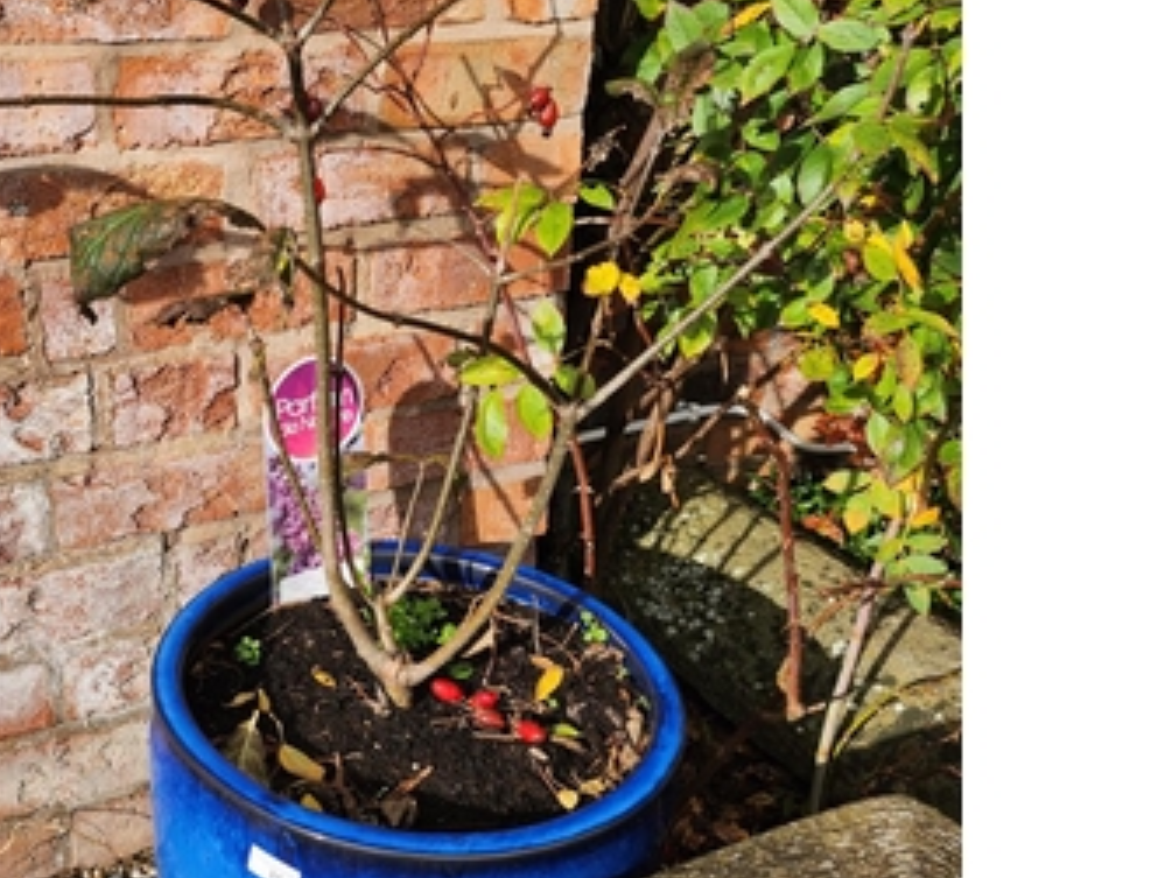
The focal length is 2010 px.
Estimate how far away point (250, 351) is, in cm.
156.1
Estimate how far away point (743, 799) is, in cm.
176.6
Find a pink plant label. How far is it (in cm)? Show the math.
Location: (306, 473)
Edge pixels: (302, 599), (313, 362)
Size in pixels = sqrt((313 - 302)**2 + (599 - 362)**2) = 237 px
True size ~ 17.5 cm
Distance = focal length * true size / size in pixels = 2010 * 17.5 / 237 = 148.4 cm
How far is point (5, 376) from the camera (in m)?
1.487
